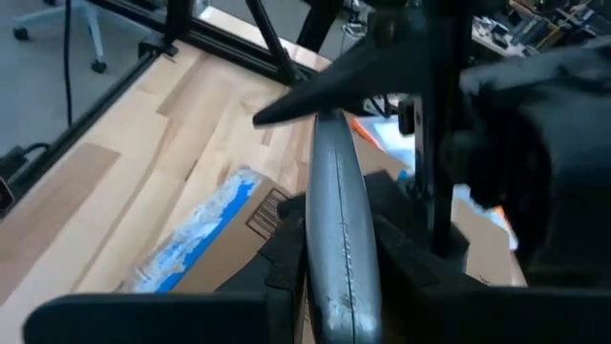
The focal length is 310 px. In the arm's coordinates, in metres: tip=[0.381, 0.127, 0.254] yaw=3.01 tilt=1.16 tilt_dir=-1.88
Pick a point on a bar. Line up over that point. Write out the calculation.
Bar: pixel (339, 240)
Going straight down, the gripper lands at: (333, 225)
Error right in the picture ≈ -0.010 m
Error up in the picture ≈ -0.021 m
Picture right, in the arm's axes = (cos(yaw), sin(yaw)) = (cos(3.01), sin(3.01)) = (-0.991, 0.131)
Picture up, in the arm's axes = (-sin(yaw), cos(yaw)) = (-0.131, -0.991)
Move = error right × picture right + error up × picture up = -0.010 × (-0.991, 0.131) + (-0.021) × (-0.131, -0.991) = (0.013, 0.020) m
Goal = tip + move = (0.381, 0.127) + (0.013, 0.020) = (0.394, 0.147) m
Length of the move = √(0.013² + 0.020²) = 0.024 m
Lined up already (within 0.02 m)? 0.024 ≥ 0.02, so no
